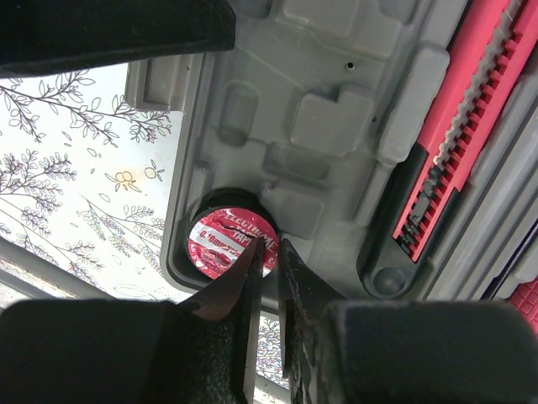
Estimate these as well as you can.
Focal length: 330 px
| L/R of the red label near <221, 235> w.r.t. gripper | left |
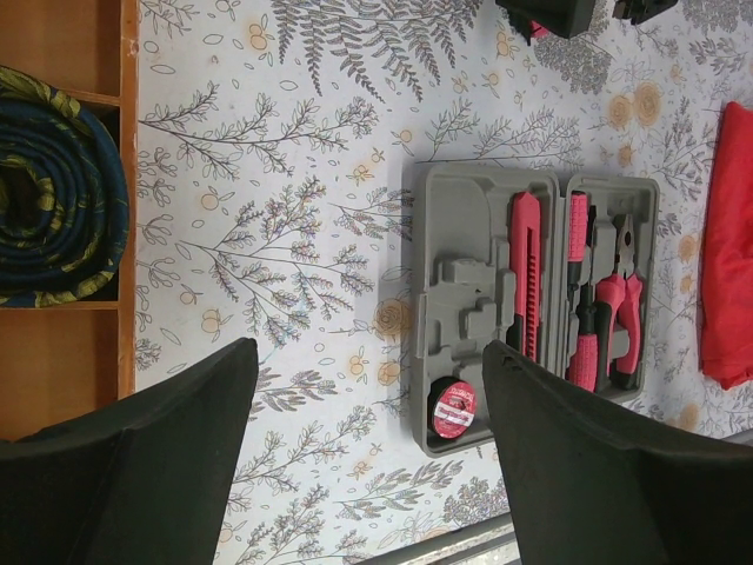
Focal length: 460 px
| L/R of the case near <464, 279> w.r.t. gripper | right |
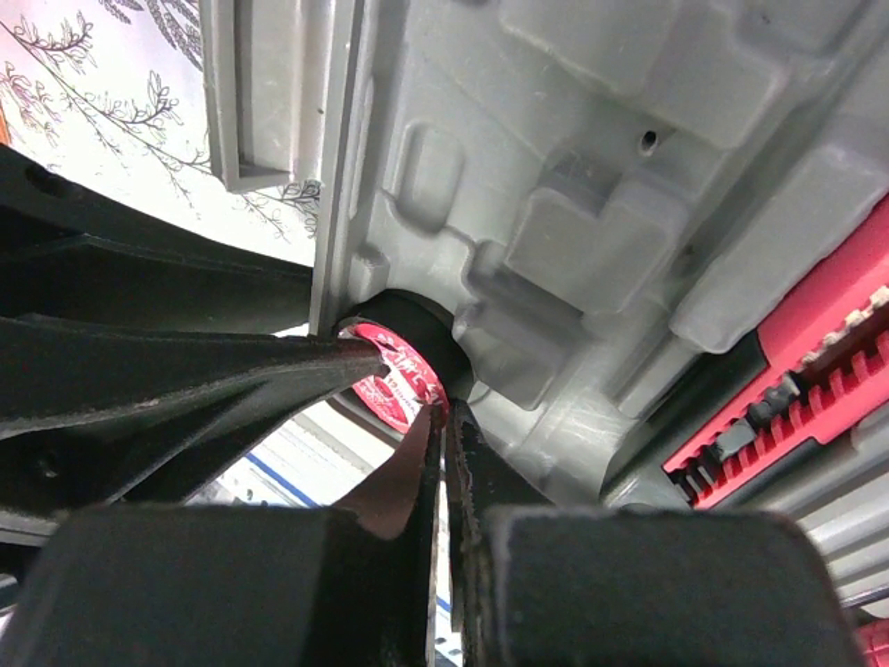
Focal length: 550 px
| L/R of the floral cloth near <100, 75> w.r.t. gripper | left |
